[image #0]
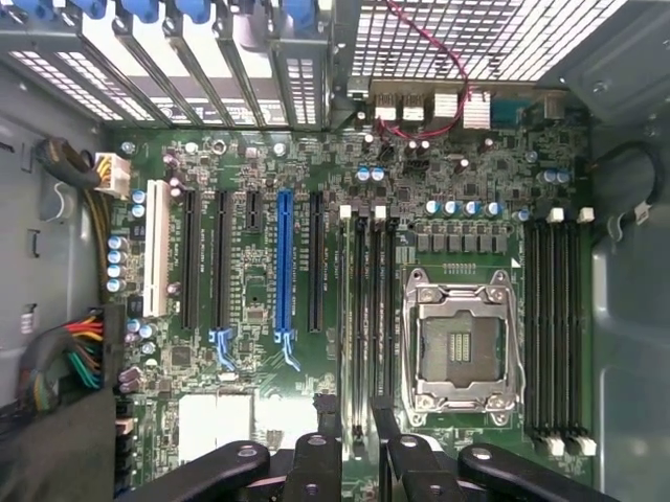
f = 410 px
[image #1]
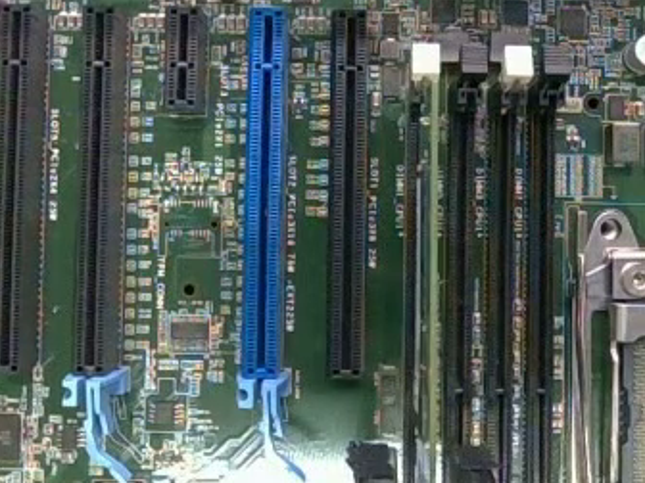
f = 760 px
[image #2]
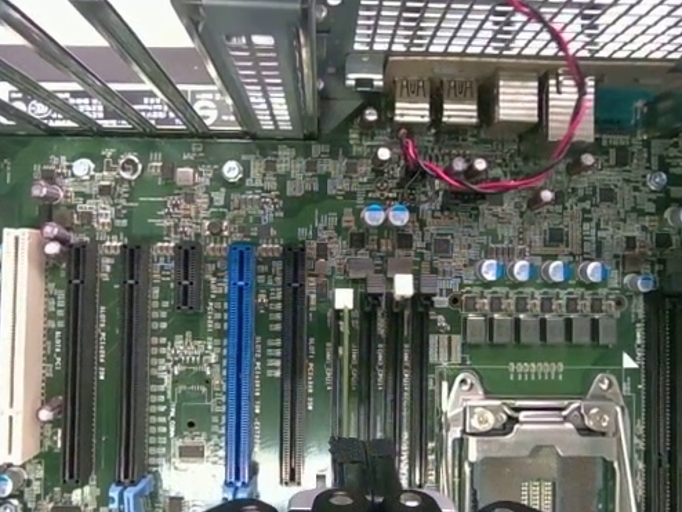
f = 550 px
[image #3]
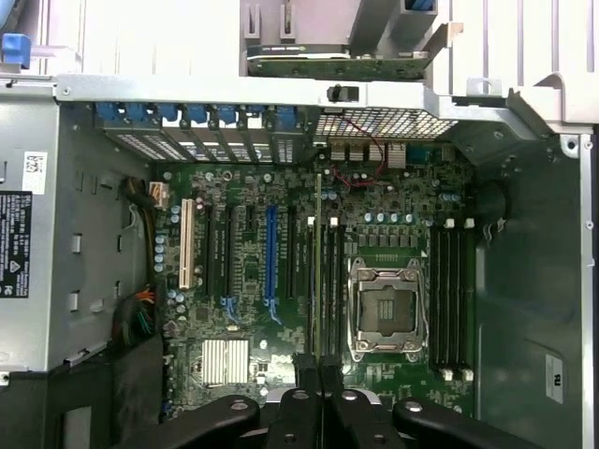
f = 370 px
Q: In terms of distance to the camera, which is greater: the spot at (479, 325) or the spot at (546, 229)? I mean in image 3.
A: the spot at (479, 325)
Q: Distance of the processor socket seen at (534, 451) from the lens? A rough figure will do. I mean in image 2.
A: 21 centimetres
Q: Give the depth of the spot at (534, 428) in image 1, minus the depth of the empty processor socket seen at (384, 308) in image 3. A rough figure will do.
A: -17 centimetres
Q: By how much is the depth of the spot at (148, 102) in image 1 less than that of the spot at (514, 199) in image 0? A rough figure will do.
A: 8 centimetres
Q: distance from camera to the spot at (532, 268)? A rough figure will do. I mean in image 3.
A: 28 centimetres
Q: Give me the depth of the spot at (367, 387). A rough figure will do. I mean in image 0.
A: 27 centimetres
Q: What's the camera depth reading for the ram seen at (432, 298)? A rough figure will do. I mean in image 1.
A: 19 centimetres
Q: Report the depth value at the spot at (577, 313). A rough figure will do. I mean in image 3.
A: 23 centimetres
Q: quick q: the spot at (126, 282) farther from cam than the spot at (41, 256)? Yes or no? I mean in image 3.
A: yes
